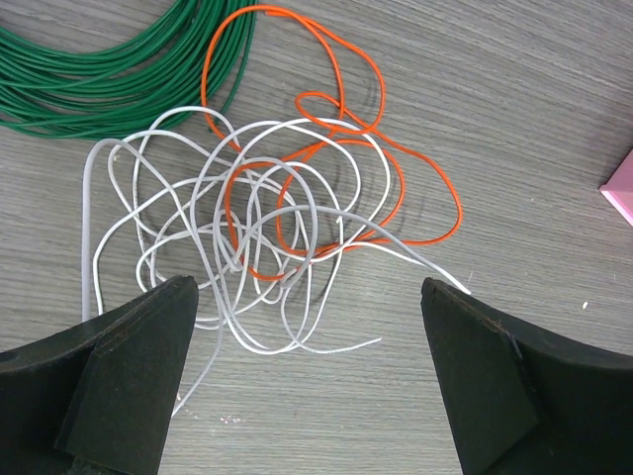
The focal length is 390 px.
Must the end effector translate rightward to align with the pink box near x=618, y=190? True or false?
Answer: True.
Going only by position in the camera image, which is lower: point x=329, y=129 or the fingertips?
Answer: The fingertips.
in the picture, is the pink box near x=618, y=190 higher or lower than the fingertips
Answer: Higher.
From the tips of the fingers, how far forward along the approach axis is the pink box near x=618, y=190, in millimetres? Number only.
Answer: 97
